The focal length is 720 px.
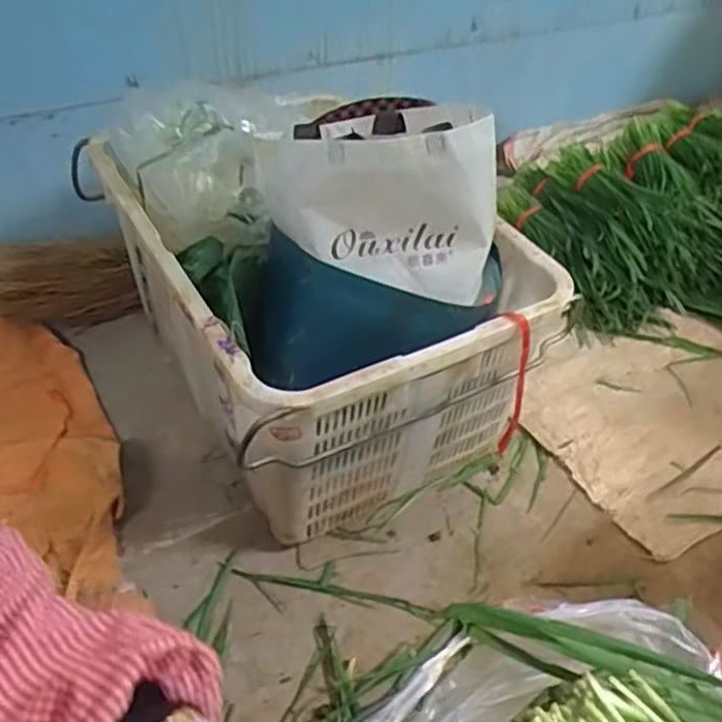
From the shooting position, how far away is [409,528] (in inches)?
41.86

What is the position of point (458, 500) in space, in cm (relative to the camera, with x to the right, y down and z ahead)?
(15.1, 21.4, 110.9)

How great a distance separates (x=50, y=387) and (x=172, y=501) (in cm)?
35.1

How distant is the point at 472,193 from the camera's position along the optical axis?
837 mm

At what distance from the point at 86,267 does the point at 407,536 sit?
76.8 centimetres

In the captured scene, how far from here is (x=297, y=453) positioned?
2.811 ft

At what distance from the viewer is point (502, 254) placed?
1026mm

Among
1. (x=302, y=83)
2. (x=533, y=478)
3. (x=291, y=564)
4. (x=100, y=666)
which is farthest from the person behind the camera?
(x=302, y=83)

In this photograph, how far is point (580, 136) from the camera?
198.6cm

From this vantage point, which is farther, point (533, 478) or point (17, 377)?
point (17, 377)

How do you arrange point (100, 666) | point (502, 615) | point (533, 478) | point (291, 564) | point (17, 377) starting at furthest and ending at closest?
point (17, 377)
point (533, 478)
point (291, 564)
point (502, 615)
point (100, 666)

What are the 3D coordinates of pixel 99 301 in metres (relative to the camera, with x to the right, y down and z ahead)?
(-0.481, -0.110, 1.346)

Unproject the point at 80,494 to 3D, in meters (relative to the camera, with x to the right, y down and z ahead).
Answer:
(-0.413, 0.197, 1.075)

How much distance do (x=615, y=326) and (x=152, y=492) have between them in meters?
0.926

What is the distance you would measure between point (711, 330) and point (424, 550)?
803 millimetres

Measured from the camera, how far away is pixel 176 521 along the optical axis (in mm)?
1080

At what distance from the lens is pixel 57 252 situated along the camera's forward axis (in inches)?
52.96

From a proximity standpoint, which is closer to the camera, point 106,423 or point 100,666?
point 100,666

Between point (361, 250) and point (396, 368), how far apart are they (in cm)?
16.2

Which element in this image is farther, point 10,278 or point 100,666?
point 10,278

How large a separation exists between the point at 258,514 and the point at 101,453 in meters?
0.245

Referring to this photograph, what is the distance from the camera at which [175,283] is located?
3.050ft

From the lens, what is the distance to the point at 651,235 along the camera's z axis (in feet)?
4.853
